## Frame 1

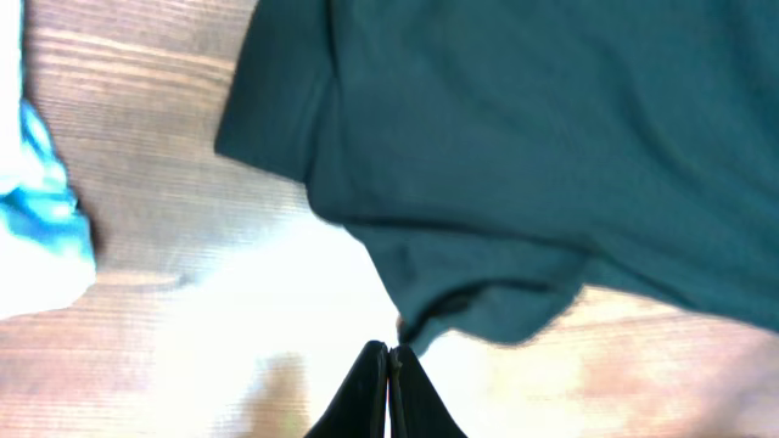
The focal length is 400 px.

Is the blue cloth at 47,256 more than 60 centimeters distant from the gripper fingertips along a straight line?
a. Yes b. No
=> b
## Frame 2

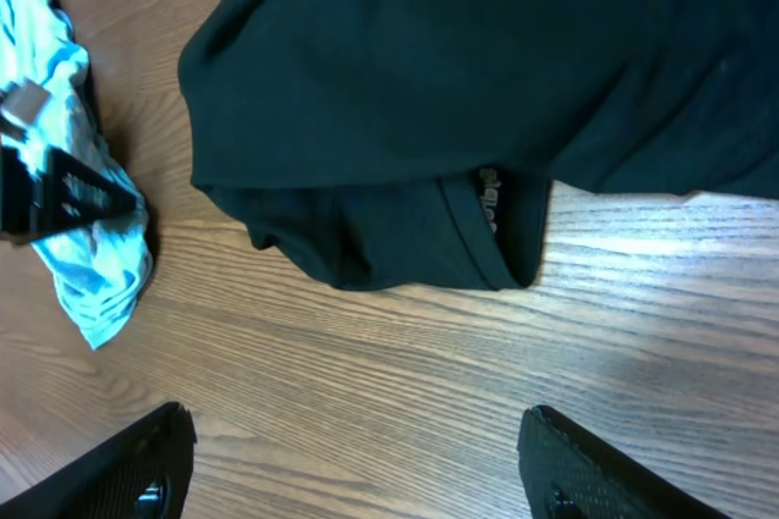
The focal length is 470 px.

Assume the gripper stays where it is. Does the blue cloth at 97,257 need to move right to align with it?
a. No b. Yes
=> b
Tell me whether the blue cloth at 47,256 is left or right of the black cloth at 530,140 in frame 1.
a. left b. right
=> a
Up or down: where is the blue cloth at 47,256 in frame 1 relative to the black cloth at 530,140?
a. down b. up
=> a
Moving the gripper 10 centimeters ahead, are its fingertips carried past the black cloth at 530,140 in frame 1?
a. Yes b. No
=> b
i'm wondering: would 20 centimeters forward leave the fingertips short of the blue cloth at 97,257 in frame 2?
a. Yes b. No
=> a
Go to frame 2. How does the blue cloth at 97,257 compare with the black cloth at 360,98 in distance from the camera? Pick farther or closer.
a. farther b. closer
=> a
